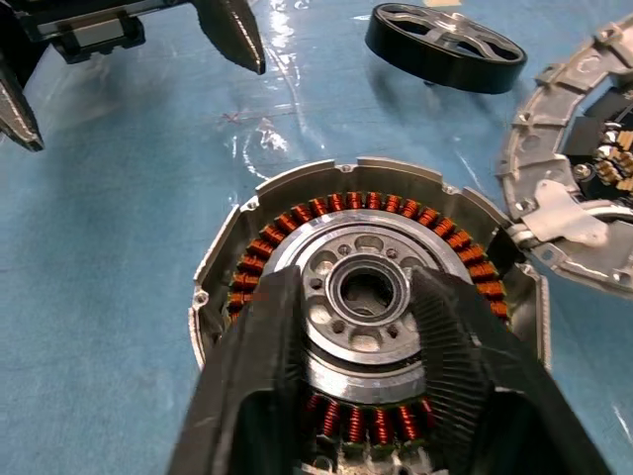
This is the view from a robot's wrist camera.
front-most of the spot at (471, 252), the spot at (194, 154) ... the spot at (471, 252)
the spot at (84, 277) or the spot at (56, 416) farther away ... the spot at (84, 277)
the spot at (328, 224) camera range ... 11.5 cm
the spot at (467, 413) depth (from camera) ... 6.4 cm
straight-line distance the spot at (467, 413) to the spot at (84, 277) ... 14.5 cm
estimated depth of the spot at (617, 362) ... 12.5 cm
